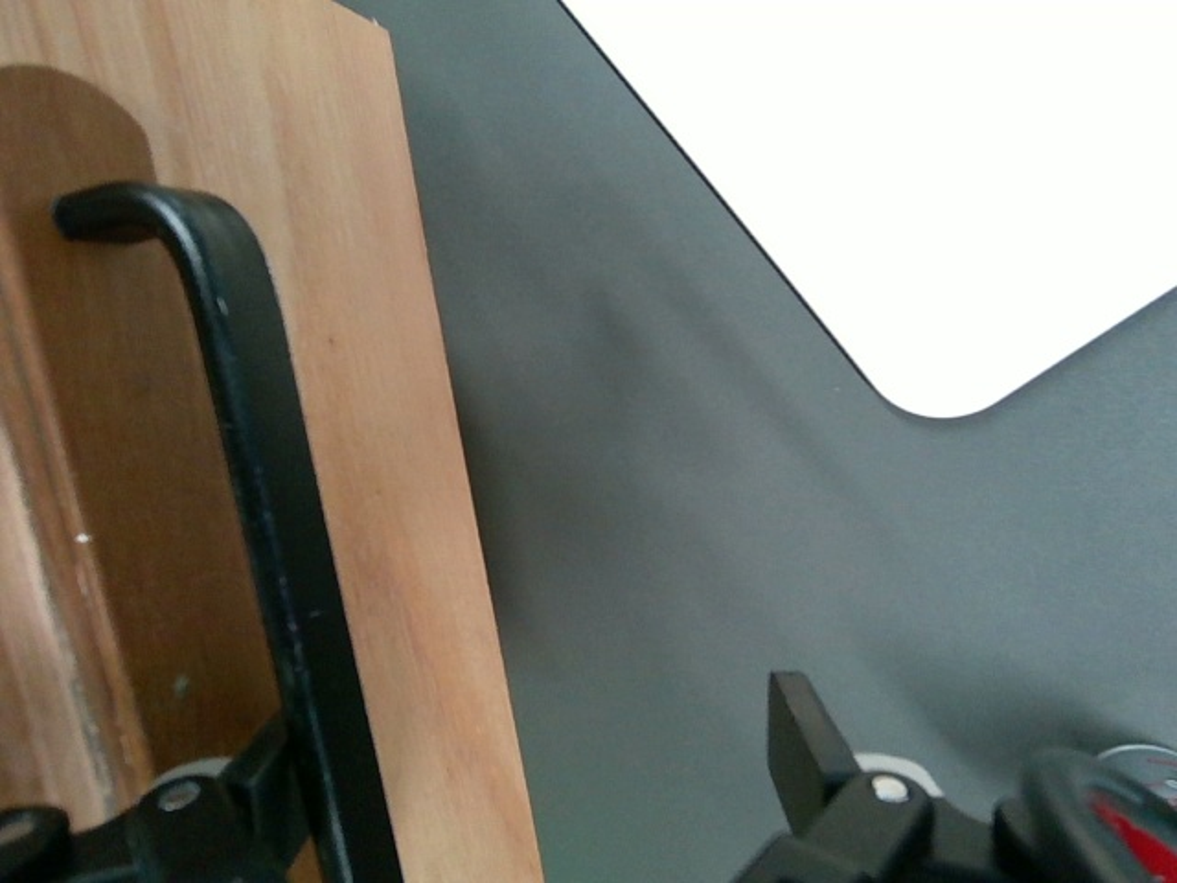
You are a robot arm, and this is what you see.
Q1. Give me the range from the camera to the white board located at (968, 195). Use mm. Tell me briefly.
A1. Depth: 301 mm.

